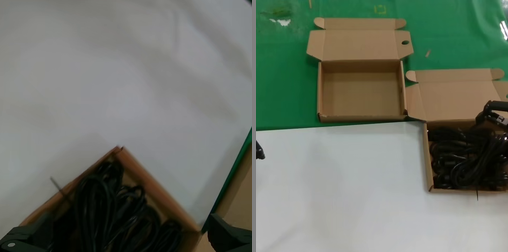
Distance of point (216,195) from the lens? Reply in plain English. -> About 43.8 cm from the camera.
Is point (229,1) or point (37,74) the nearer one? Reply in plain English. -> It looks like point (37,74) is nearer.
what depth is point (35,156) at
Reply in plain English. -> Estimated at 33.3 cm.
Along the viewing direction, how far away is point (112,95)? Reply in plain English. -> It's about 42.6 cm away.
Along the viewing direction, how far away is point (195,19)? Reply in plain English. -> Its depth is about 61.8 cm.
